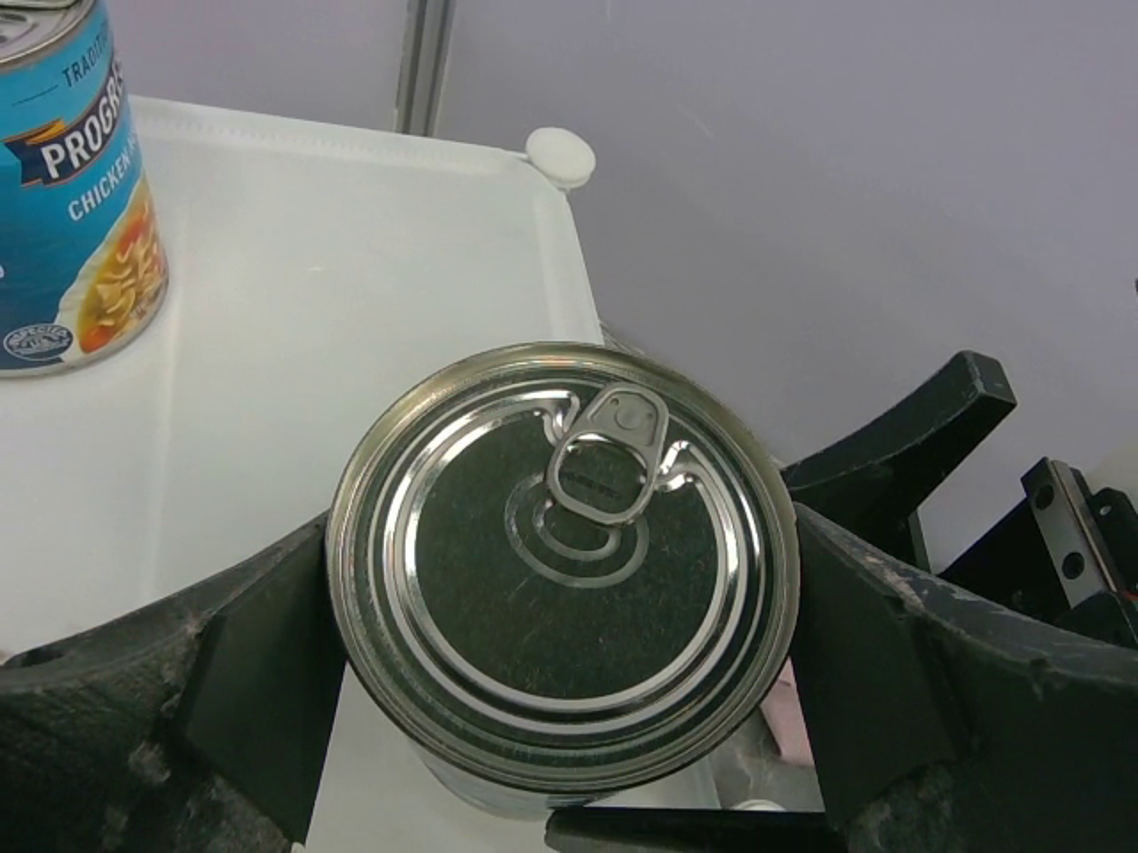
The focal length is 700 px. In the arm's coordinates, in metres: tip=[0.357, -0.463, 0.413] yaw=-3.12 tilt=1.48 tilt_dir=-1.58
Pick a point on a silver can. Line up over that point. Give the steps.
Silver can: at (562, 546)
Spot straight below the gripper: (569, 514)
Offset right in the picture ≈ -0.011 m
Offset up in the picture ≈ -0.023 m
Picture right, in the arm's axes = (cos(yaw), sin(yaw)) = (cos(-3.12), sin(-3.12)) = (-1.000, -0.022)
Picture up, in the arm's axes = (-sin(yaw), cos(yaw)) = (0.022, -1.000)
Move = offset right × picture right + offset up × picture up = -0.011 × (-1.000, -0.022) + (-0.023) × (0.022, -1.000) = (0.010, 0.023) m
Target = tip + move = (0.357, -0.463) + (0.010, 0.023) = (0.367, -0.440) m
Length of the move = √(0.010² + 0.023²) = 0.025 m
Already lined up (within 0.02 m)? 0.025 ≥ 0.02, so no
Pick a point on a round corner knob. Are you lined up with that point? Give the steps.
Round corner knob: at (559, 151)
Spot straight below the gripper: (569, 514)
Offset right in the picture ≈ 0.015 m
Offset up in the picture ≈ 0.234 m
Picture right, in the arm's axes = (cos(yaw), sin(yaw)) = (cos(-3.12), sin(-3.12)) = (-1.000, -0.022)
Picture up, in the arm's axes = (-sin(yaw), cos(yaw)) = (0.022, -1.000)
Move = offset right × picture right + offset up × picture up = 0.015 × (-1.000, -0.022) + 0.234 × (0.022, -1.000) = (-0.010, -0.234) m
Target = tip + move = (0.357, -0.463) + (-0.010, -0.234) = (0.347, -0.697) m
Length of the move = √((-0.010)² + (-0.234)²) = 0.234 m
Lined up (within 0.02 m)? 0.234 ≥ 0.02, so no
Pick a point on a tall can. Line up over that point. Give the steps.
Tall can: at (84, 271)
Spot straight below the gripper: (569, 514)
Offset right in the picture ≈ -0.131 m
Offset up in the picture ≈ 0.079 m
Picture right, in the arm's axes = (cos(yaw), sin(yaw)) = (cos(-3.12), sin(-3.12)) = (-1.000, -0.022)
Picture up, in the arm's axes = (-sin(yaw), cos(yaw)) = (0.022, -1.000)
Move = offset right × picture right + offset up × picture up = -0.131 × (-1.000, -0.022) + 0.079 × (0.022, -1.000) = (0.133, -0.076) m
Target = tip + move = (0.357, -0.463) + (0.133, -0.076) = (0.490, -0.539) m
Length of the move = √(0.133² + (-0.076)²) = 0.153 m
Already lined up (within 0.02 m)? 0.153 ≥ 0.02, so no
